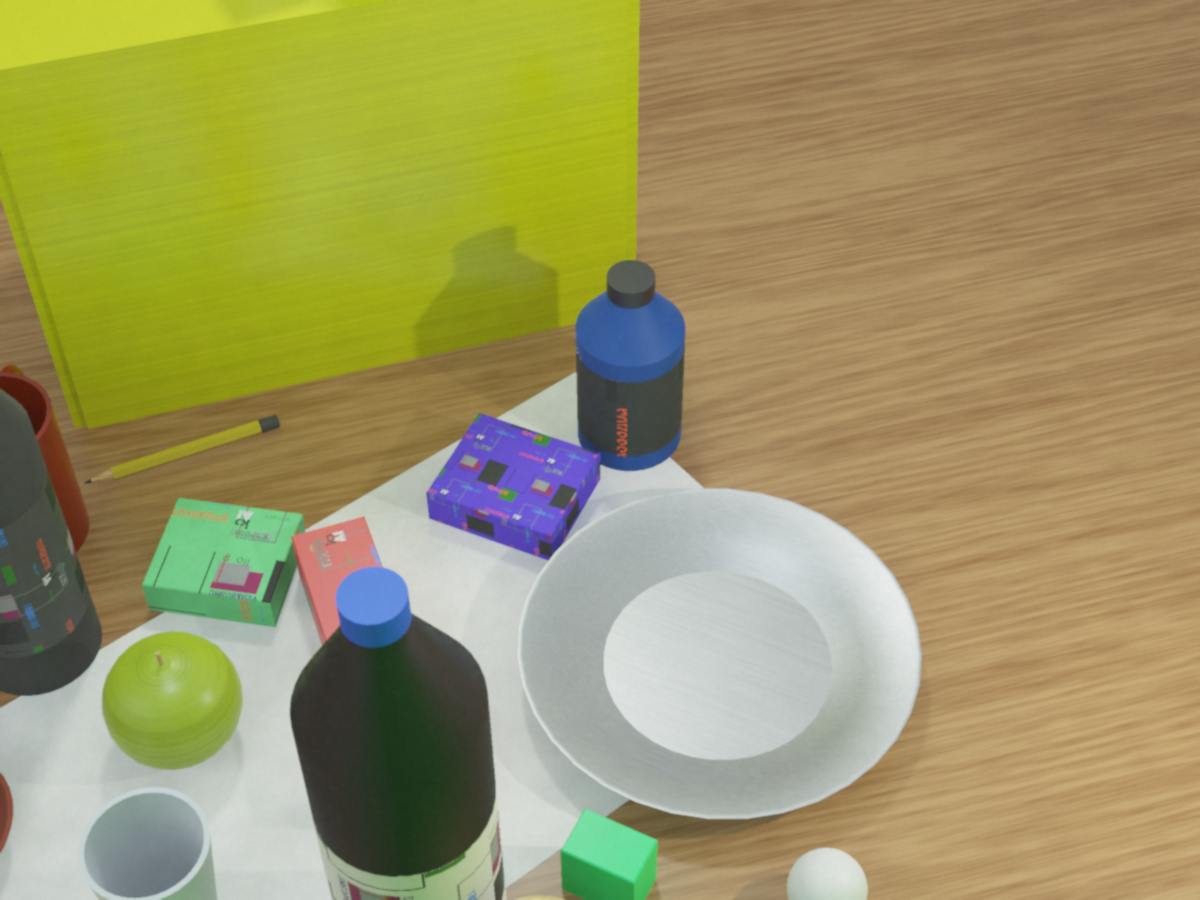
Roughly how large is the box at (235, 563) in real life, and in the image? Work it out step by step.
Actual size ≈ 8.5 cm
Edge pixels: (155, 552), (294, 571)
Size in pixels = √((294 - 155)² + (571 - 552)²) = 140 px
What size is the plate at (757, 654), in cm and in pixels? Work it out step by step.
Actual size ≈ 23.7 cm
Edge pixels: (518, 654), (921, 654)
Size in pixels = 921 - 518 = 403 px
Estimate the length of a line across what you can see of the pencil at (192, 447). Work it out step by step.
Actual size ≈ 13.1 cm
Edge pixels: (84, 483), (278, 420)
Size in pixels = √((278 - 84)² + (483 - 420)²) = 204 px
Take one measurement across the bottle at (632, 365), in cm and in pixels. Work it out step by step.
Actual size ≈ 6.7 cm
Edge pixels: (576, 365), (683, 365)
Size in pixels = 683 - 576 = 107 px
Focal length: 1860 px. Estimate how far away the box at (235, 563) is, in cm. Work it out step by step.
Depth = focal length × actual size / size in pixels = 1860 × 8.5 / 140 = 112.9 cm
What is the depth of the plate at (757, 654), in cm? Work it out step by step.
Depth = focal length × actual size / size in pixels = 1860 × 23.7 / 403 = 109.4 cm
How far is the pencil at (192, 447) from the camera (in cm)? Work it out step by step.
Depth = focal length × actual size / size in pixels = 1860 × 13.1 / 204 = 119.4 cm
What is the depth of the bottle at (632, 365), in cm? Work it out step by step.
Depth = focal length × actual size / size in pixels = 1860 × 6.7 / 107 = 116.5 cm
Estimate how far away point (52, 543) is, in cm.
104.0
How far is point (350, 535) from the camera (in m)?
1.14
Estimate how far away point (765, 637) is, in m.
1.13
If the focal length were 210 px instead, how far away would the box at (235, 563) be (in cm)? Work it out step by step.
Depth = focal length × actual size / size in pixels = 210 × 8.5 / 140 = 12.8 cm
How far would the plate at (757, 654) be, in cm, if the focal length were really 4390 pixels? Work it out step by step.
Depth = focal length × actual size / size in pixels = 4390 × 23.7 / 403 = 258.2 cm
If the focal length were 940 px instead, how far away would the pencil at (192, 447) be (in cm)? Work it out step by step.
Depth = focal length × actual size / size in pixels = 940 × 13.1 / 204 = 60.4 cm
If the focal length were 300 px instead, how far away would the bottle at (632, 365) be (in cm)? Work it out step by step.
Depth = focal length × actual size / size in pixels = 300 × 6.7 / 107 = 18.8 cm
